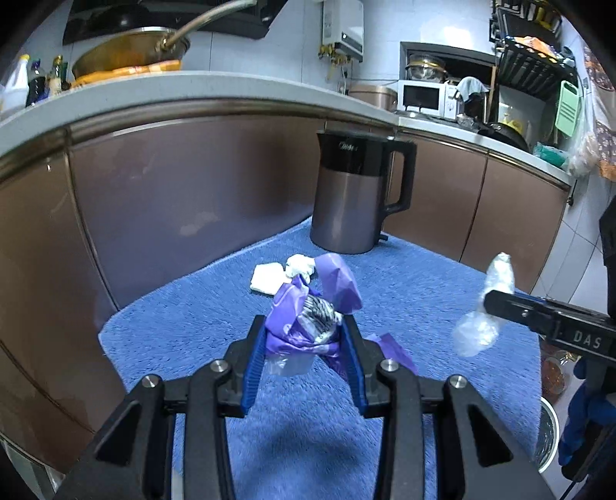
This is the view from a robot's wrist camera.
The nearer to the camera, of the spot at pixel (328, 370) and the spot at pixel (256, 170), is the spot at pixel (328, 370).
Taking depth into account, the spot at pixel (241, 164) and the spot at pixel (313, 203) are 26.4 centimetres apart.
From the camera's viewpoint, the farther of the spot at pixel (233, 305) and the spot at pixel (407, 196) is the spot at pixel (407, 196).
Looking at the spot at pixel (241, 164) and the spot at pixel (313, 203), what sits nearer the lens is the spot at pixel (241, 164).
